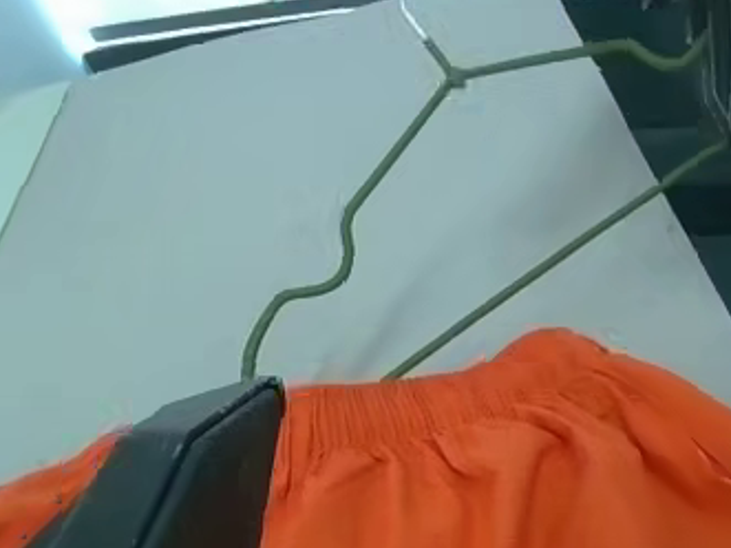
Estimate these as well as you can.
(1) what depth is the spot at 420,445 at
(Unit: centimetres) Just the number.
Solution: 30.5
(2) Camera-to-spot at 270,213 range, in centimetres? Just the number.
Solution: 51.0
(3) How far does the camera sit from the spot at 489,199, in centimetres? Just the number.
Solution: 46.2
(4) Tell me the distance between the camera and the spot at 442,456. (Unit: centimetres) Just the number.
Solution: 29.5
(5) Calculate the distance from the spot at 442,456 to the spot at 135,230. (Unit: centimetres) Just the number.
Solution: 29.9
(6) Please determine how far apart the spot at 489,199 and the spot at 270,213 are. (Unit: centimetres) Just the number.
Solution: 12.8
